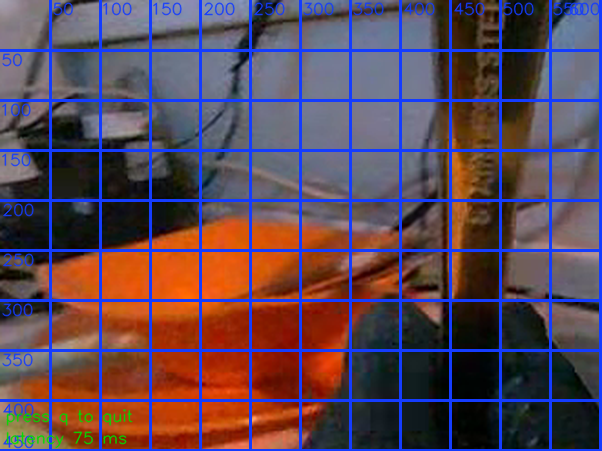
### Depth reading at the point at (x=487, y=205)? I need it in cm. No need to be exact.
Roughly 7cm

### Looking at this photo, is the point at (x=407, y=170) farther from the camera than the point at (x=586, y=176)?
Yes

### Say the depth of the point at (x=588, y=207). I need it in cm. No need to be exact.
Roughly 44cm

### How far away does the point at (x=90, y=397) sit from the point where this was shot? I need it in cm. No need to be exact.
Roughly 38cm

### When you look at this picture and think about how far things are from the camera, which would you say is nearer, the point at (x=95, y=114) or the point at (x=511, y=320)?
The point at (x=511, y=320)

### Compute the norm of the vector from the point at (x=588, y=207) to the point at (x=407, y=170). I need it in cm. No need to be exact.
Roughly 14cm

